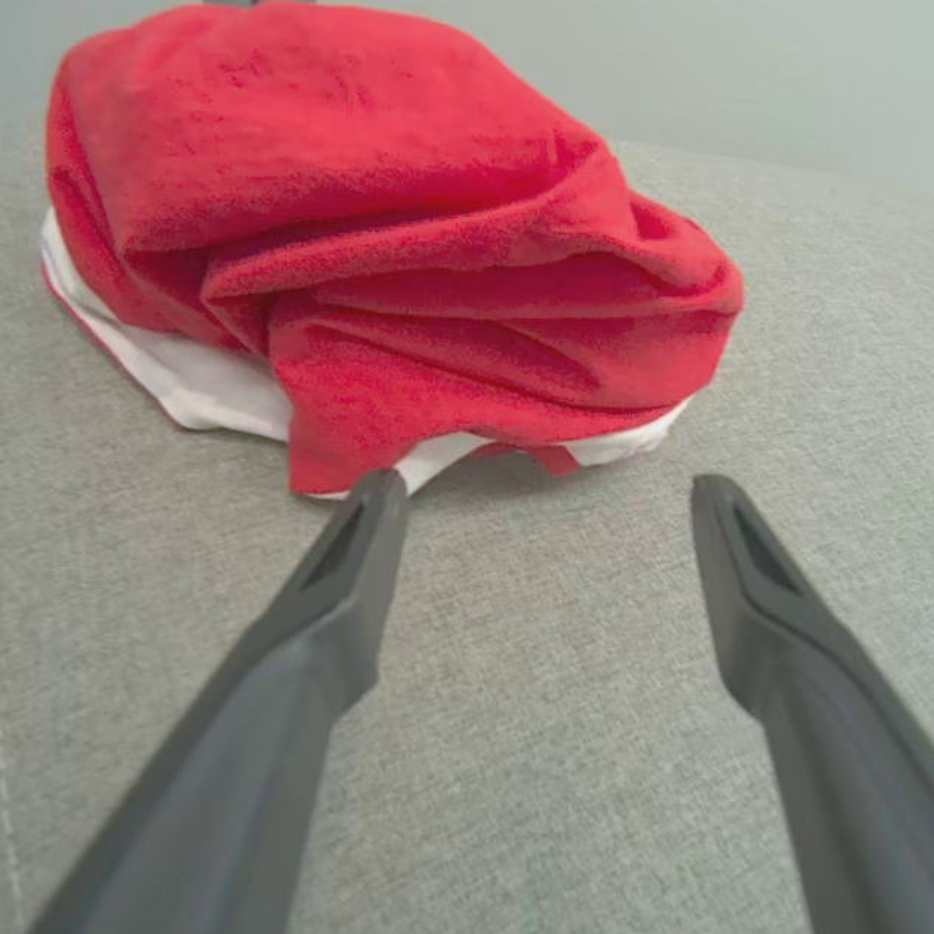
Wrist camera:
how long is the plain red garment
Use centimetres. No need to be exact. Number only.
14

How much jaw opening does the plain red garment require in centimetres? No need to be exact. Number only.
9

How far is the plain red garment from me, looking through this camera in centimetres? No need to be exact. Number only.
15

